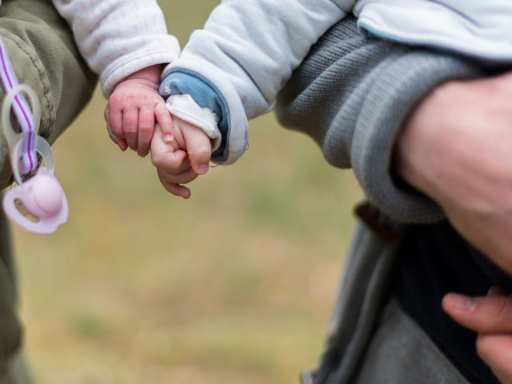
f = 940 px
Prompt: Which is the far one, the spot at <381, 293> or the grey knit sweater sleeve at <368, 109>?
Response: the spot at <381, 293>

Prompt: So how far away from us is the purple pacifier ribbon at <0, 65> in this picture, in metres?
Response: 0.571 meters

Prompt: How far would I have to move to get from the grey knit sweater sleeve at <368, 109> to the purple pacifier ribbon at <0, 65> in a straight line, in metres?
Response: 0.221 meters

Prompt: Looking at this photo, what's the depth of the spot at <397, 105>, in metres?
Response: 0.533 meters

